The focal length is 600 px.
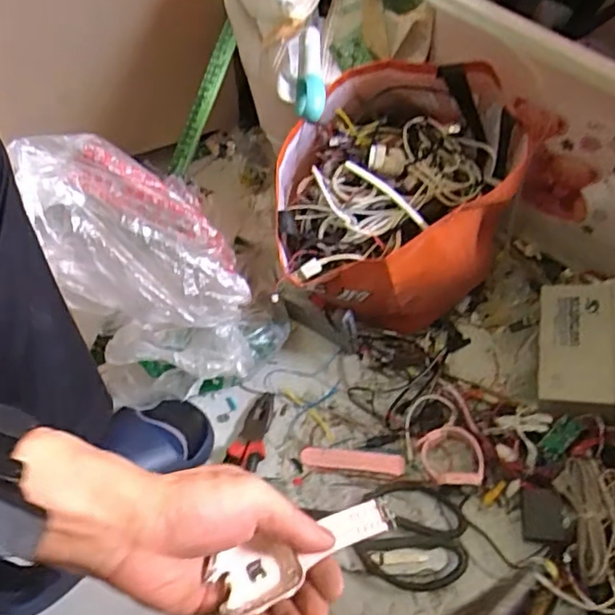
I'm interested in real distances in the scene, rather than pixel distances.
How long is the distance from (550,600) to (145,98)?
2.591 ft

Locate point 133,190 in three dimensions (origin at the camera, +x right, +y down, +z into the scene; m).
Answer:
(-0.164, -0.110, 0.567)

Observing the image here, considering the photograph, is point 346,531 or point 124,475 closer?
point 124,475

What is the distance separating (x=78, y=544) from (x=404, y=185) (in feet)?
1.674

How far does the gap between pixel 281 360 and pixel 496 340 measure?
28.1cm

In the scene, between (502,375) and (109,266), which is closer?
(109,266)

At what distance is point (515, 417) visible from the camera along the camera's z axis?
0.692 m

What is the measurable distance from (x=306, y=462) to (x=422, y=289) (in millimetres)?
238

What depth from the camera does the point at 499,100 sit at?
67.3 cm

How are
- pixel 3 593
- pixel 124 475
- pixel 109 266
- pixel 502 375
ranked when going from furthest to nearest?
pixel 502 375, pixel 3 593, pixel 109 266, pixel 124 475

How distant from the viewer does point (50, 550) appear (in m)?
0.307

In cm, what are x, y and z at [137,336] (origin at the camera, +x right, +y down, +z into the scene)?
(-17.7, 3.0, 62.8)

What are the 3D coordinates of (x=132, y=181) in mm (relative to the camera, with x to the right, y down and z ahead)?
(-164, -118, 566)

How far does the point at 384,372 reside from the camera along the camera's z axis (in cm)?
75.0

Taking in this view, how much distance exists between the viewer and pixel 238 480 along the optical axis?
341mm

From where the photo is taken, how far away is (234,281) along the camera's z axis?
1.905ft

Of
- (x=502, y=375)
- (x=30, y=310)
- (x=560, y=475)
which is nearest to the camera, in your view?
(x=30, y=310)

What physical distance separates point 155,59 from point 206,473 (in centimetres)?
63.9

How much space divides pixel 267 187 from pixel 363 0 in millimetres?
277

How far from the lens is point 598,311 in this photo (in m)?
0.709

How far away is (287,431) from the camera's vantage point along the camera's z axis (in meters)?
0.713

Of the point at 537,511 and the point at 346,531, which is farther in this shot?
the point at 537,511

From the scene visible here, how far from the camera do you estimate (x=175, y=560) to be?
0.327 m
